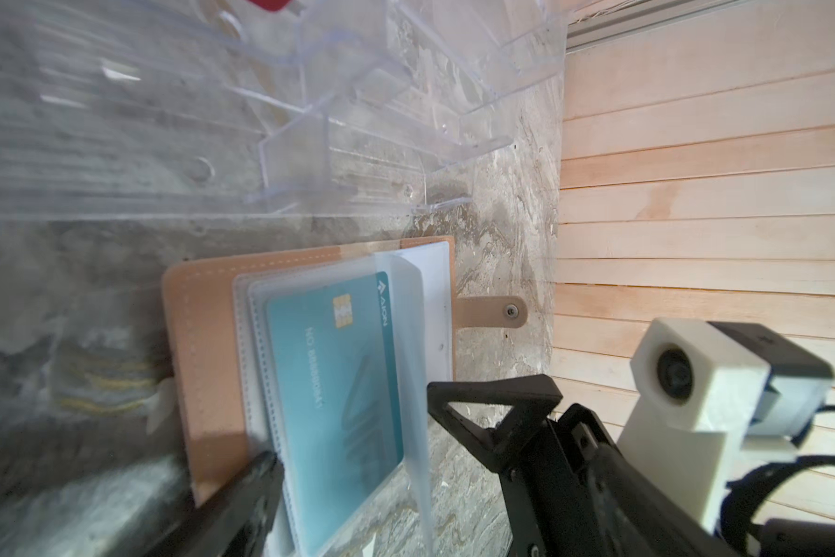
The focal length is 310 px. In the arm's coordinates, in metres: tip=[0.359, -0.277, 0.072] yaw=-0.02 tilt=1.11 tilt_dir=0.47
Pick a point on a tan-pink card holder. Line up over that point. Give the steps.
Tan-pink card holder: pixel (207, 336)
Going straight down, the gripper lands at: (338, 428)
Error right in the picture ≈ -0.041 m
Error up in the picture ≈ 0.039 m
Picture right, in the arm's axes = (cos(yaw), sin(yaw)) = (cos(-0.02), sin(-0.02)) = (1.000, -0.020)
Picture up, in the arm's axes = (-sin(yaw), cos(yaw)) = (0.020, 1.000)
Move = error right * picture right + error up * picture up = -0.041 * (1.000, -0.020) + 0.039 * (0.020, 1.000) = (-0.040, 0.040) m
Target = tip + move = (0.359, -0.277) + (-0.040, 0.040) = (0.319, -0.237) m
Distance to move = sqrt((-0.040)^2 + 0.040^2) = 0.057 m
Lined up before the move (within 0.02 m)? 0.057 >= 0.02, so no
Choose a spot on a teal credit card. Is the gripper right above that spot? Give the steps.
Teal credit card: pixel (333, 385)
Going straight down, the gripper lands at: (338, 428)
Error right in the picture ≈ -0.002 m
Error up in the picture ≈ 0.016 m
Picture right, in the arm's axes = (cos(yaw), sin(yaw)) = (cos(-0.02), sin(-0.02)) = (1.000, -0.020)
Picture up, in the arm's axes = (-sin(yaw), cos(yaw)) = (0.020, 1.000)
Move = error right * picture right + error up * picture up = -0.002 * (1.000, -0.020) + 0.016 * (0.020, 1.000) = (-0.002, 0.016) m
Target = tip + move = (0.359, -0.277) + (-0.002, 0.016) = (0.357, -0.261) m
Distance to move = sqrt((-0.002)^2 + 0.016^2) = 0.016 m
Lined up (within 0.02 m)? 0.016 < 0.02, so yes
